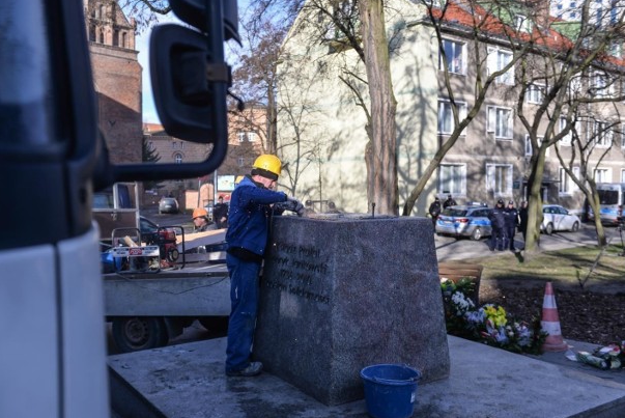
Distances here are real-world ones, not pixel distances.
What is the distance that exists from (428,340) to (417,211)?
25.9m

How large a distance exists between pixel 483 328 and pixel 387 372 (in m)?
2.79

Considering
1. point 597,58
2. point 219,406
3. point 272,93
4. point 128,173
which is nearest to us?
point 128,173

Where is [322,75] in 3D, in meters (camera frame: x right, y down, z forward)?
(0.42, -5.43, 25.09)

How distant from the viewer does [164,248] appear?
9.72 meters

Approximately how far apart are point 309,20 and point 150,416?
14.3 m

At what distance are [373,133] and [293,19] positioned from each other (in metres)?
5.42

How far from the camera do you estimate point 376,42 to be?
11388 mm

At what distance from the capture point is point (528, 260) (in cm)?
1732

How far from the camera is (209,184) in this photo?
1665 inches

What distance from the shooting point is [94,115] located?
5.27 feet

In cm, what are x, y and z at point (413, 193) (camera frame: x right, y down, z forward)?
(239, -37, 1468)

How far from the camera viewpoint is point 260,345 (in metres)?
5.47

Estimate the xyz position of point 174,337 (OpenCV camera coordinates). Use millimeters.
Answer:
(-1754, 1635, 7864)

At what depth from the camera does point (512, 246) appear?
72.2 ft

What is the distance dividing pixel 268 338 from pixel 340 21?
41.5 ft

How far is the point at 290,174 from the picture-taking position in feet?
120

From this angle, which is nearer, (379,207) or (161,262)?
(161,262)

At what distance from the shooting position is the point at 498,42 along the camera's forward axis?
24.3 m

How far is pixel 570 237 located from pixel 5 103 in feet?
98.5

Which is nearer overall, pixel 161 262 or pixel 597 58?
pixel 161 262

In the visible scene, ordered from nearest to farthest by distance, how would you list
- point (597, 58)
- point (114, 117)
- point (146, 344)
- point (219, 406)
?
point (219, 406) → point (114, 117) → point (146, 344) → point (597, 58)

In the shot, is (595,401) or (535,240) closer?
(595,401)
